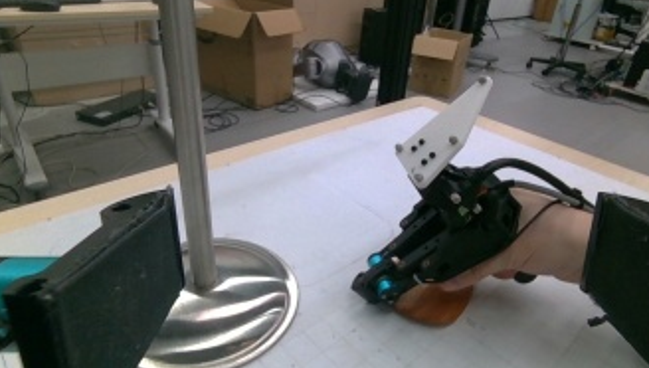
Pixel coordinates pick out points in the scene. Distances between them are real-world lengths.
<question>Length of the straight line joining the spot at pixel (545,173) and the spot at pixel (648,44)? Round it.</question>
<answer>12 ft.</answer>
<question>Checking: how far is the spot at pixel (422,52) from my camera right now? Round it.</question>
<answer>9 ft.</answer>
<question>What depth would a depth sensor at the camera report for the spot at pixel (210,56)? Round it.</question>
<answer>8 ft.</answer>
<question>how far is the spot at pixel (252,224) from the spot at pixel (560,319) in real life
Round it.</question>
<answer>1 ft.</answer>
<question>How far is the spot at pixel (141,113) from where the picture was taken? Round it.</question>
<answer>7 ft.</answer>
